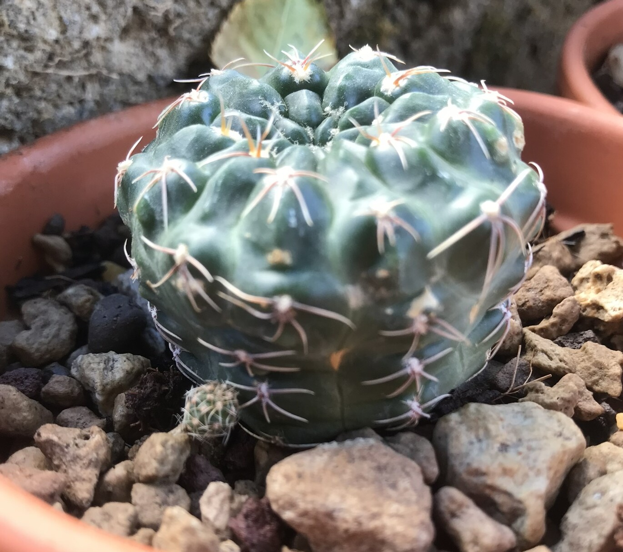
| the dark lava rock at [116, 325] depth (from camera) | 13.8 cm |
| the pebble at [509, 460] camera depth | 10.8 cm |
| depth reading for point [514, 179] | 10.7 cm |
